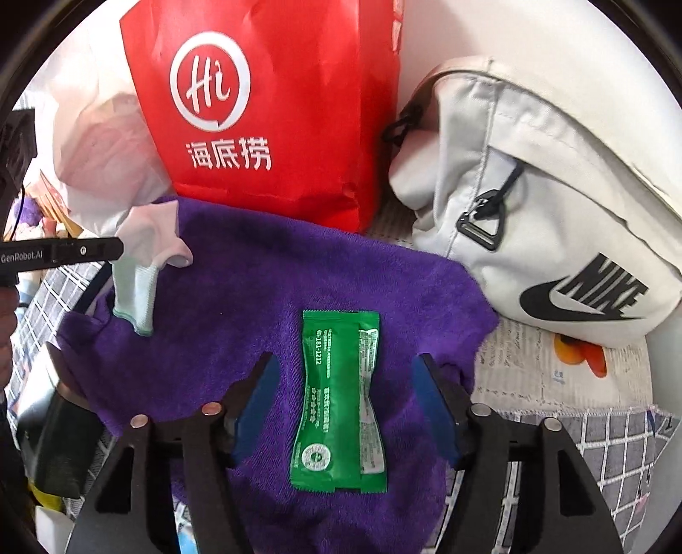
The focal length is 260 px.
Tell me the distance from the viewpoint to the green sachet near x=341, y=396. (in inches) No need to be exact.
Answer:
6 inches
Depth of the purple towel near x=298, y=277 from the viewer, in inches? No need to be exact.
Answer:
8 inches
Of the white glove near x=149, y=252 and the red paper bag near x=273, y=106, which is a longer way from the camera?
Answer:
The white glove
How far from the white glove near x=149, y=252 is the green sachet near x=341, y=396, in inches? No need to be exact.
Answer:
7 inches
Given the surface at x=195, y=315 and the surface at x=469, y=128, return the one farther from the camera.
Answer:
The surface at x=195, y=315
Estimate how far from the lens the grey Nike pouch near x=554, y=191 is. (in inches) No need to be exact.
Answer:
4 inches
